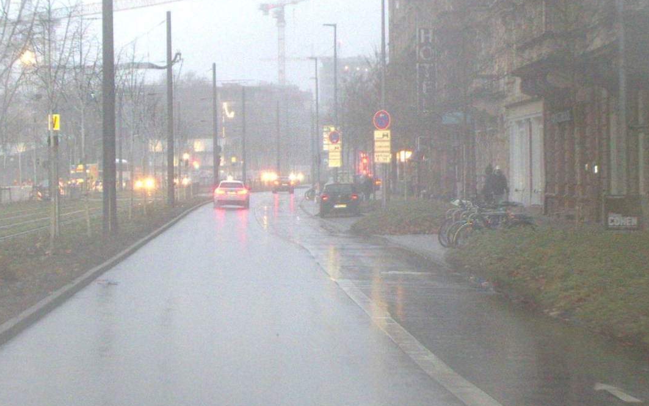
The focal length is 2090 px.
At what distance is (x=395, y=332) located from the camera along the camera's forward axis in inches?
2563

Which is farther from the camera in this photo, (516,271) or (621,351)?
(516,271)

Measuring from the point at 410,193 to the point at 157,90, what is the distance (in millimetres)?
12736

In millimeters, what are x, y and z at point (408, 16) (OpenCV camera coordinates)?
(2604, -5737, 64844)

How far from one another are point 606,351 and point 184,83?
36.6 m

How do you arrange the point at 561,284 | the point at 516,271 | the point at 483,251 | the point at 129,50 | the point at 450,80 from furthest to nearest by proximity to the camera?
the point at 450,80 → the point at 129,50 → the point at 483,251 → the point at 516,271 → the point at 561,284

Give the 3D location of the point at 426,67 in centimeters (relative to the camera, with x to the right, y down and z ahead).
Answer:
(315, -417, 6489)

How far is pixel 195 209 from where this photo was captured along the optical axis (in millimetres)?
54740

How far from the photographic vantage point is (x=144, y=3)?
54.4m

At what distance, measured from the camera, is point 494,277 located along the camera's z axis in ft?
115

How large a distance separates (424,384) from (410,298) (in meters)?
2.70

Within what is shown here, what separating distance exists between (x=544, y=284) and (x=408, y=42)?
36621 mm

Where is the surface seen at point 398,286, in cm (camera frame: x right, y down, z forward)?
(229, 256, 6507)

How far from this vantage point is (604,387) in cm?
1883

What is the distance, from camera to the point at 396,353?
64.9 metres

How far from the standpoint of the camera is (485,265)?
119ft

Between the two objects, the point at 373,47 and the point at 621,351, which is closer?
the point at 621,351

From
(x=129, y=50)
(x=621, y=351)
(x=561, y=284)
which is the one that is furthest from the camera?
(x=129, y=50)

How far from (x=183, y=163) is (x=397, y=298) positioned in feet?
41.3

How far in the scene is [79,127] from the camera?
54111 mm

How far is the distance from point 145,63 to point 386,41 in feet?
40.5

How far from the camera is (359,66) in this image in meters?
65.0

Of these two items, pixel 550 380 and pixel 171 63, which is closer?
pixel 550 380
